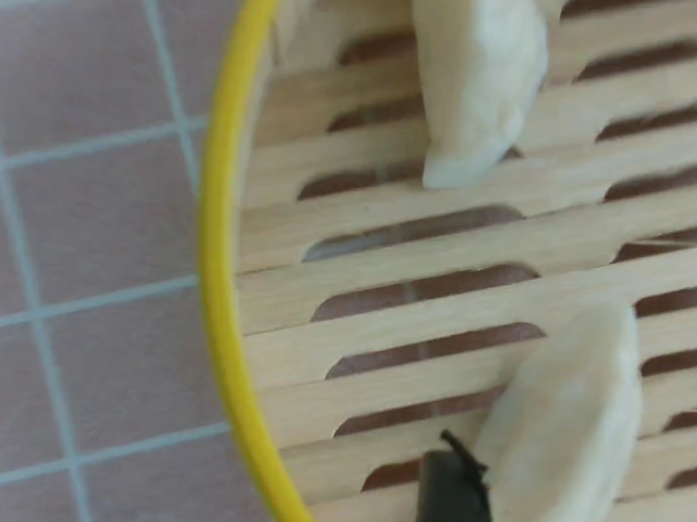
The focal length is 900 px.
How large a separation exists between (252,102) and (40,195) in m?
0.078

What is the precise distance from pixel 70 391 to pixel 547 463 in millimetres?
115

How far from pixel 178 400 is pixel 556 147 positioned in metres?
0.108

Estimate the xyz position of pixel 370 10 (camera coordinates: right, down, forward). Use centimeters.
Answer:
(0.5, -5.3, 19.2)

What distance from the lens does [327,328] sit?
0.197m

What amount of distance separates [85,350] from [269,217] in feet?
0.206

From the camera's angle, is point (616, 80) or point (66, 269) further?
point (66, 269)

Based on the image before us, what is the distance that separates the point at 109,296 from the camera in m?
0.220

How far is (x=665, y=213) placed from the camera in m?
0.202

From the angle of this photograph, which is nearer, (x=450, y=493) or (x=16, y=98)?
(x=450, y=493)

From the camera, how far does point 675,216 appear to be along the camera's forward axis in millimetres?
202

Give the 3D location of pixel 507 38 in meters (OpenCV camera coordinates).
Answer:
(0.030, -0.043, 0.175)

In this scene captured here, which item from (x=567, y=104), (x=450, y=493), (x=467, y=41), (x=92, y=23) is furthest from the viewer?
(x=92, y=23)

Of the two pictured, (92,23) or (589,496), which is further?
(92,23)

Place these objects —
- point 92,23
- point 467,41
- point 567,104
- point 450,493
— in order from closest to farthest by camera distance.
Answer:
1. point 450,493
2. point 467,41
3. point 567,104
4. point 92,23

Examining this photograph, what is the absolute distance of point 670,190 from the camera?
202 millimetres

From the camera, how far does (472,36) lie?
0.177 meters

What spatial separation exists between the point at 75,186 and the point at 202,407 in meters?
0.063

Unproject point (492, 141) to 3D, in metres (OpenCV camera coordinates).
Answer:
(0.030, -0.025, 0.190)

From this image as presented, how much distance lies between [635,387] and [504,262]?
39mm

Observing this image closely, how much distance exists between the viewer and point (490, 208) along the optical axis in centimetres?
19.9

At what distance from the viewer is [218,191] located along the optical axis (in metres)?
0.158

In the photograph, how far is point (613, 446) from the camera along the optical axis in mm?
178
